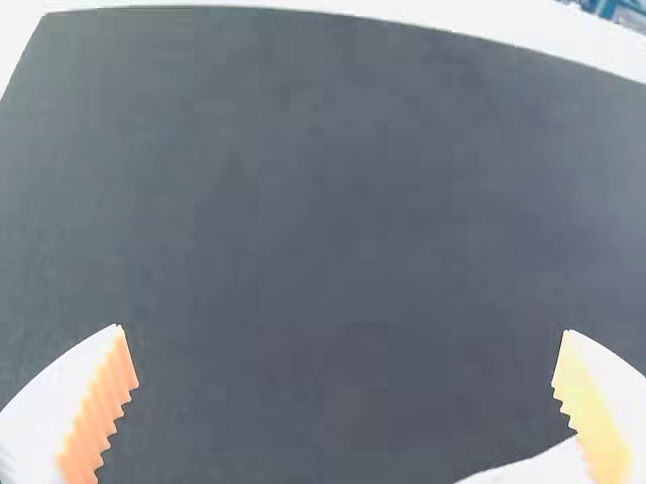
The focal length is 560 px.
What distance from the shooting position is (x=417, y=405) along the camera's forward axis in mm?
366

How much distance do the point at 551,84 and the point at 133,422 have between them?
0.65 meters

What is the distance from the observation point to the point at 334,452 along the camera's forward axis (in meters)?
0.33

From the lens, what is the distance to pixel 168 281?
1.219 feet

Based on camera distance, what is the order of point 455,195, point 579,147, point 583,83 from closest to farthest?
point 455,195, point 579,147, point 583,83

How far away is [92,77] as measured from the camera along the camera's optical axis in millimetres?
474

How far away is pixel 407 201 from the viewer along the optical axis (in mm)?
472

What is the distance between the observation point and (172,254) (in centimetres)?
38.5

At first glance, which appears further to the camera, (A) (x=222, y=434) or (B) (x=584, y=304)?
(B) (x=584, y=304)

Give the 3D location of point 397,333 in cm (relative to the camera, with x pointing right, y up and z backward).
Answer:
(3.5, -5.8, -39.5)

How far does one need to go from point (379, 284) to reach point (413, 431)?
11.5 cm

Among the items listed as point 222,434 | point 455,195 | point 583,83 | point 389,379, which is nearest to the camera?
point 222,434

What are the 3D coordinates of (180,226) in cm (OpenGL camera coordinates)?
(-12.5, 1.9, -40.0)

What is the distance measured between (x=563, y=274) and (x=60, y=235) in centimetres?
42.6

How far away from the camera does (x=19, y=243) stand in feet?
1.16

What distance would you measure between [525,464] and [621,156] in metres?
0.45

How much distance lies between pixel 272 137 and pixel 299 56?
140 mm

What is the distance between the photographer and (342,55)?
58.5 cm

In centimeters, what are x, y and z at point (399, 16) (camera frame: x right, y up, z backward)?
(6.9, 31.8, -68.8)

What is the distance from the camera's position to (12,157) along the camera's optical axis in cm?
39.5

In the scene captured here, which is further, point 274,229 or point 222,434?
point 274,229

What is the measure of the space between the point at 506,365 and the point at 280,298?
176 mm
